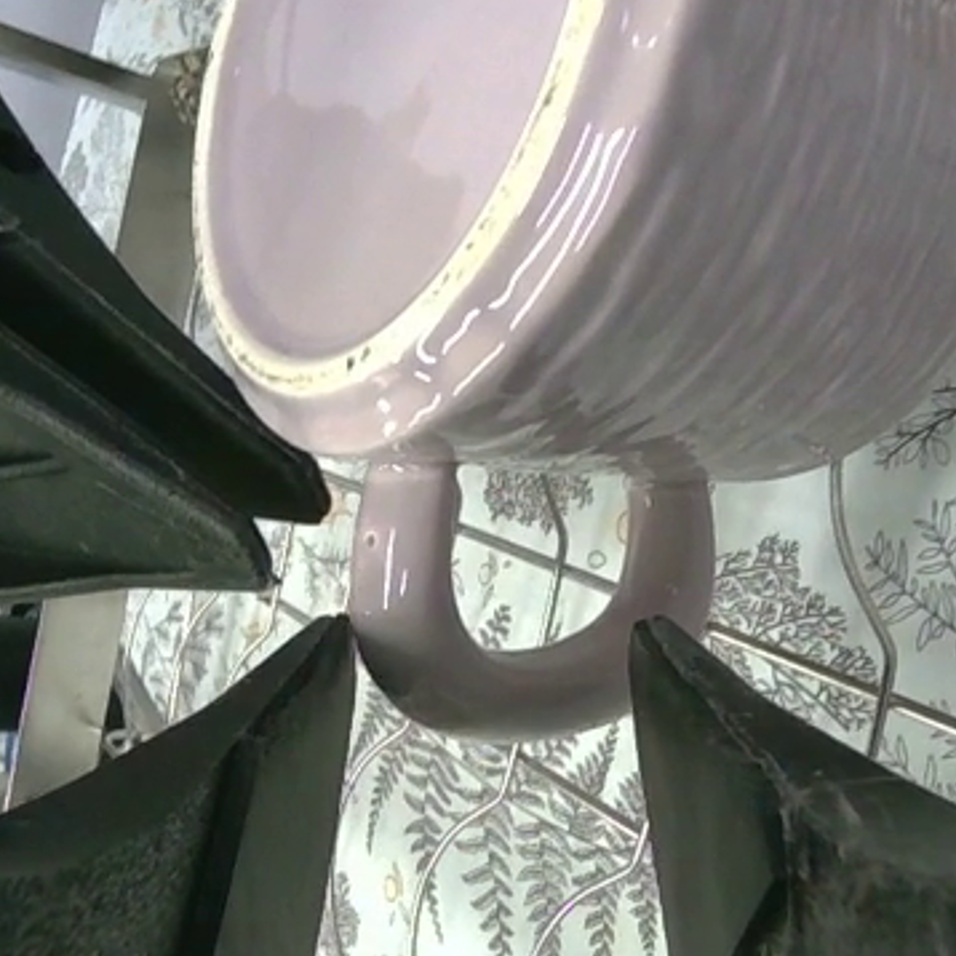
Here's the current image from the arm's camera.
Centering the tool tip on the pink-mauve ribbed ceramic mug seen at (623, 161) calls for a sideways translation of 12 mm to the right.
